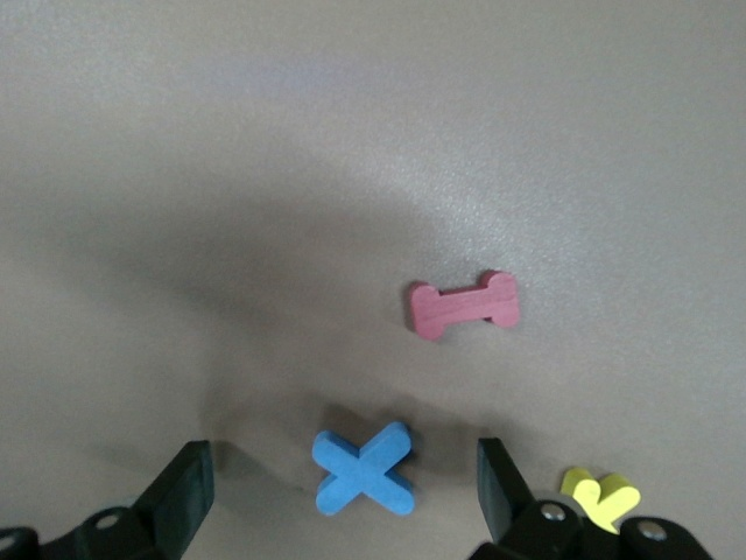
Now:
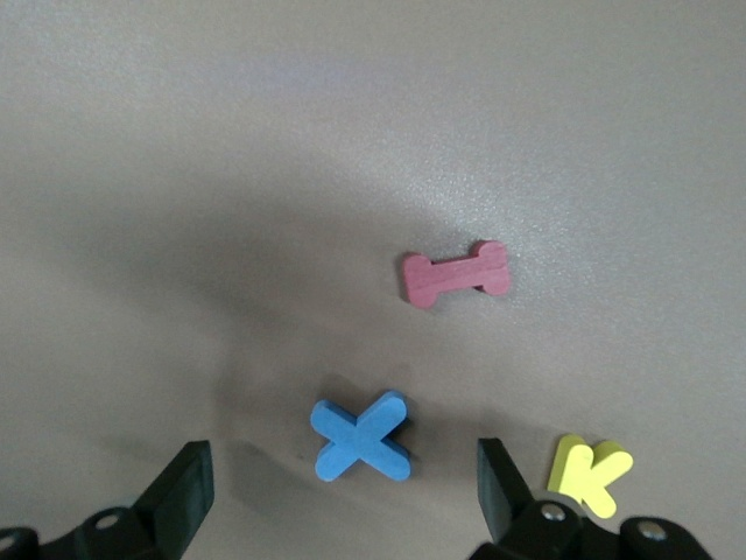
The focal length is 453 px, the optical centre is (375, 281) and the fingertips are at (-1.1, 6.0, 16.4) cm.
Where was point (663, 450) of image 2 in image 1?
[670, 485]
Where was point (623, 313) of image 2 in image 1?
[631, 345]
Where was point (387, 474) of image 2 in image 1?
[390, 508]
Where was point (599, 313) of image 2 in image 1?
[607, 345]
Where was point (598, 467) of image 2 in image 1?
[605, 502]
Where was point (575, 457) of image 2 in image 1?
[581, 492]
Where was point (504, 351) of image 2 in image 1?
[510, 382]
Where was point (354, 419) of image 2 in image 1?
[356, 451]
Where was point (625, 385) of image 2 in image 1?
[632, 418]
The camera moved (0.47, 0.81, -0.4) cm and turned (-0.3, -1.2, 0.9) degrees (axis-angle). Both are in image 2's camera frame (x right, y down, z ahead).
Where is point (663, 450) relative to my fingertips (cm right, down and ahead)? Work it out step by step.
Match in image 1: (670, 485)
Lens distortion: small
With the camera's turn undone = (670, 485) rotated by (0.3, 1.2, -0.9) degrees = (686, 480)
Disparity in y = 480 - 450 = 30 px
Pixels from centre = 480 - 281 = 199 px
Depth = (focal length * move down - pixels from centre * move ahead) / disparity = (453 * 0.81 - 199 * (-0.4)) / 30 = (366.93 - (-79.6)) / 30 = 446.53 / 30 = 14.9 cm
Right of the camera = (x - centre x) * depth / focal length = (663 - 375) * 14.9 / 453 = 9.5 cm
Down from the camera = (y - centre y) * depth / focal length = (450 - 281) * 14.9 / 453 = 5.6 cm
From the fingertips = (right, down, depth) - fingertips = (9.5, 5.6, 14.9) - (-1.1, 6.0, 16.4) = (10.6, -0.4, -1.5) cm
Between the fingers? no
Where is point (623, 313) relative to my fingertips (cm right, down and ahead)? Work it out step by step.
Match in image 1: (631, 345)
Lens distortion: small
With the camera's turn undone = (631, 345) rotated by (0.3, 1.2, -0.9) degrees = (644, 339)
Disparity in y = 339 - 313 = 26 px
Pixels from centre = 339 - 281 = 58 px
Depth = (focal length * move down - pixels from centre * move ahead) / disparity = (453 * 0.81 - 58 * (-0.4)) / 26 = (366.93 - (-23.2)) / 26 = 390.13 / 26 = 15.0 cm
Right of the camera = (x - centre x) * depth / focal length = (623 - 375) * 15.0 / 453 = 8.2 cm
Down from the camera = (y - centre y) * depth / focal length = (313 - 281) * 15.0 / 453 = 1.1 cm
From the fingertips = (right, down, depth) - fingertips = (8.2, 1.1, 15.0) - (-1.1, 6.0, 16.4) = (9.3, -4.9, -1.4) cm
Between the fingers? no
